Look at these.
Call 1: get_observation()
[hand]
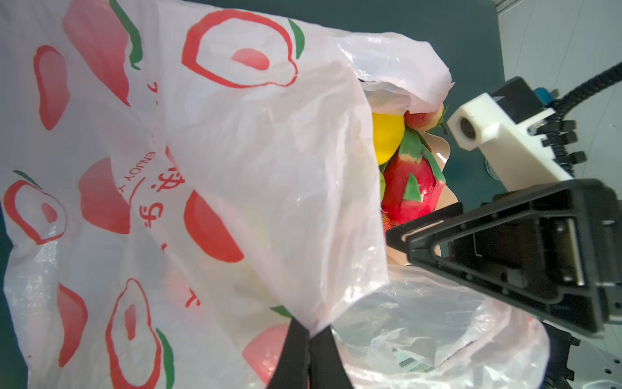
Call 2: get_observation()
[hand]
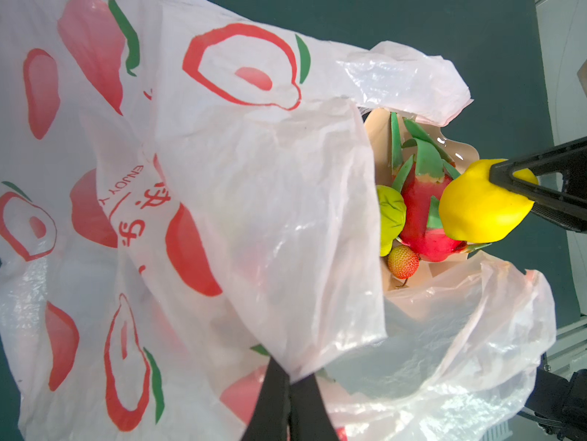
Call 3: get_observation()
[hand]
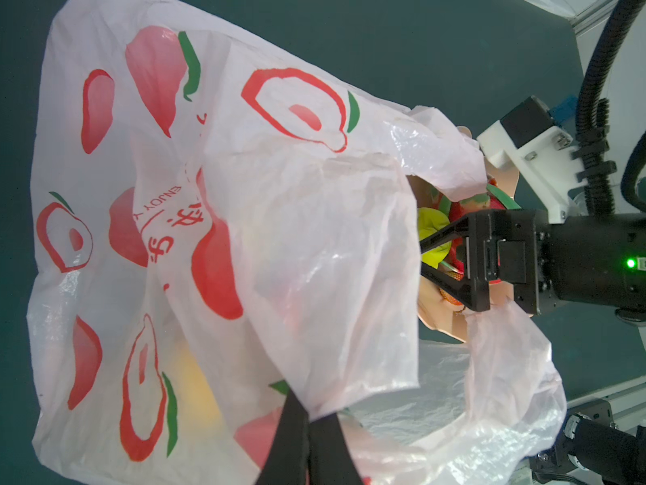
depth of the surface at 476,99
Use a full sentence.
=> The range from the camera to the surface at 476,99 is 47.8 cm.
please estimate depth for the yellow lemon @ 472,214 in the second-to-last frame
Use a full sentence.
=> In camera coordinates, the yellow lemon @ 472,214 in the second-to-last frame has a depth of 22.6 cm.
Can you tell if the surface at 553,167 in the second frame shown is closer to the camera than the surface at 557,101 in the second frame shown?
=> Yes.
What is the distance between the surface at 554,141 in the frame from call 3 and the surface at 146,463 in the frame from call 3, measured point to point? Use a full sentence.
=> Measured in 3D, the distance from the surface at 554,141 in the frame from call 3 to the surface at 146,463 in the frame from call 3 is 32.5 cm.
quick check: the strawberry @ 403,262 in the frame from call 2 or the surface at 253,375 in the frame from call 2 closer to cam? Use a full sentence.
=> Measured from the camera, the closer of the strawberry @ 403,262 in the frame from call 2 and the surface at 253,375 in the frame from call 2 is the surface at 253,375 in the frame from call 2.
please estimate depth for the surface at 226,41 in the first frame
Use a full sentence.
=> Relative to the camera, the surface at 226,41 in the first frame sits at a depth of 10.7 cm.
